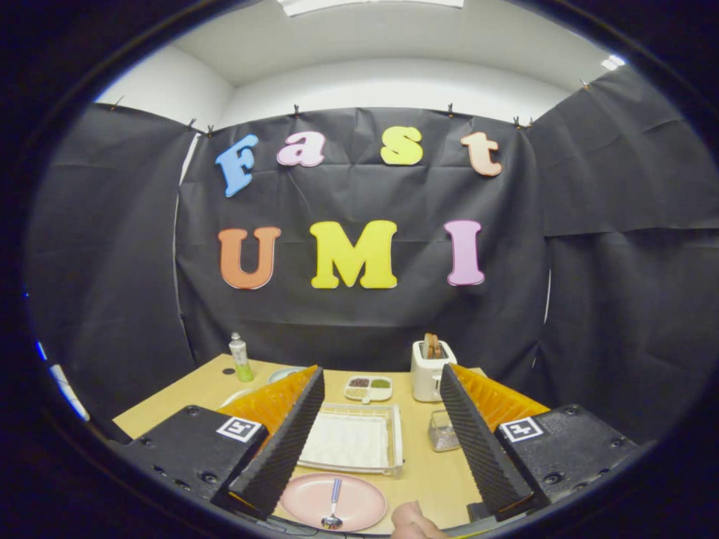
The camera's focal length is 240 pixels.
What distance is the white toaster at pixel (431, 368) from the camera at?
a) 603mm
b) 278mm
Answer: a) 603mm
Looking at this photo, what's the depth of the divided dish at pixel (368, 387)?
a) 701mm
b) 485mm
Answer: a) 701mm
How far off is the green-bottomed bottle at pixel (240, 358) from whoever took this picture?
a) 721mm
b) 1048mm
Answer: a) 721mm
how far away is the spot at pixel (189, 267) from the camera in this shot
a) 948mm
b) 1434mm
Answer: a) 948mm
At what distance from the camera does the spot at pixel (307, 337) appear?
a) 1913mm
b) 964mm
Answer: b) 964mm
How far away does the spot at pixel (368, 225) sit from the point where this was shot?
a) 512mm
b) 150mm
c) 947mm
d) 277mm
Answer: c) 947mm
At what distance from the camera does the spot at pixel (317, 137) appear?
a) 194mm
b) 939mm
c) 427mm
d) 2063mm
Answer: b) 939mm
Depth to the spot at pixel (404, 362), please.
a) 923mm
b) 304mm
c) 530mm
d) 1610mm
Answer: a) 923mm
